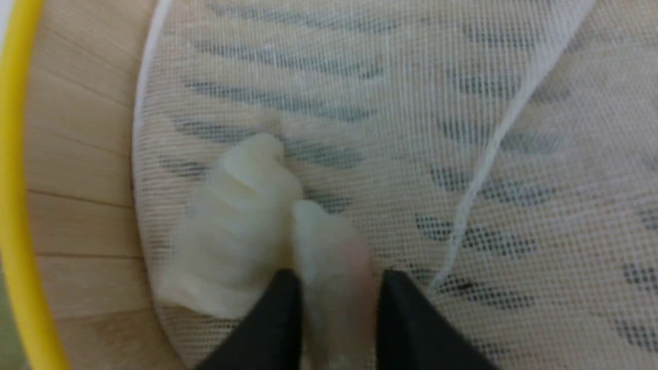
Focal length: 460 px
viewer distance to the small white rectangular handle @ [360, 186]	No small white rectangular handle visible
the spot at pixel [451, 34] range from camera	12.6 cm
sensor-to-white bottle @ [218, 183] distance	Not visible
